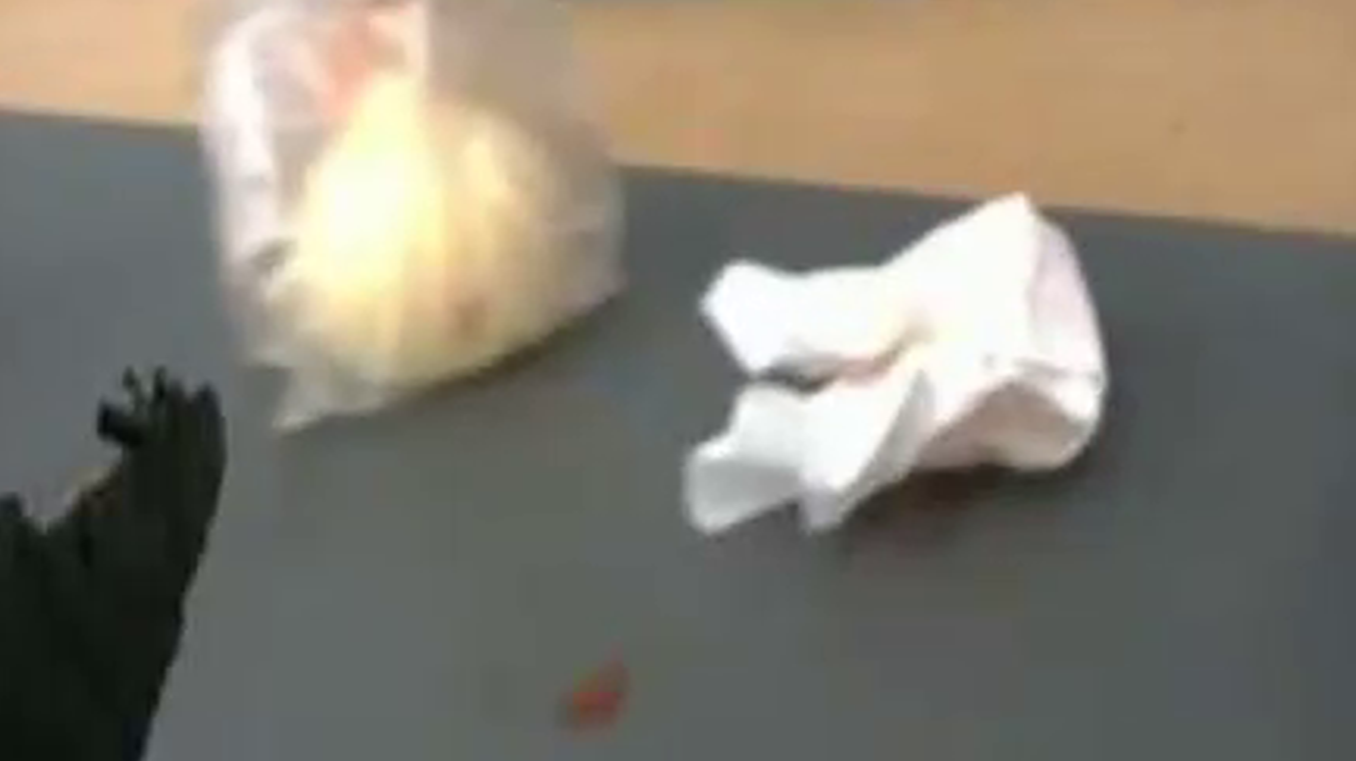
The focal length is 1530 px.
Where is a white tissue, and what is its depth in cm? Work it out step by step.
Location: (937, 358)
Endpoints: (735, 407), (1094, 319)
Apparent size = √((1094 − 735)² + (407 − 319)²) = 370 px
Real size ≈ 8.5 cm
Distance = focal length × real size / apparent size = 1530 × 8.5 / 370 = 35.1 cm
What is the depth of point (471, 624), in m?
0.323
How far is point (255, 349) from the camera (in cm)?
39.8
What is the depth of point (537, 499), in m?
0.352
